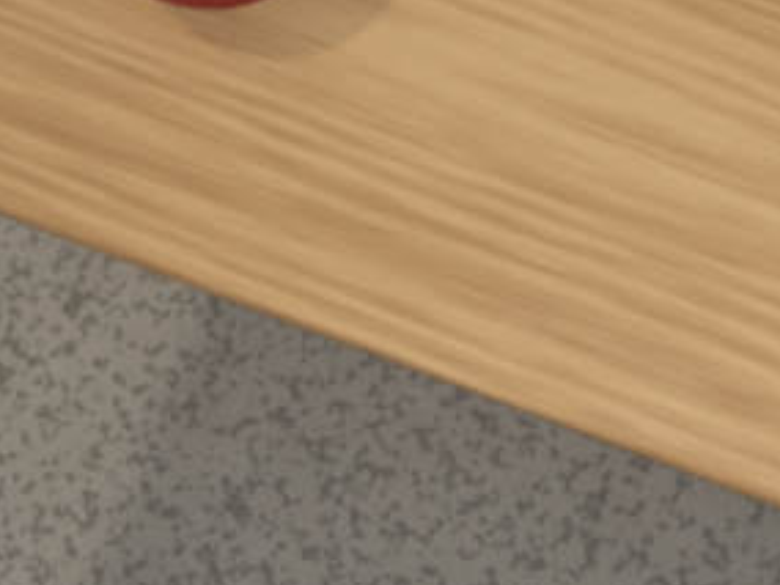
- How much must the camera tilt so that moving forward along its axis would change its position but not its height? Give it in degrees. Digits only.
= 84
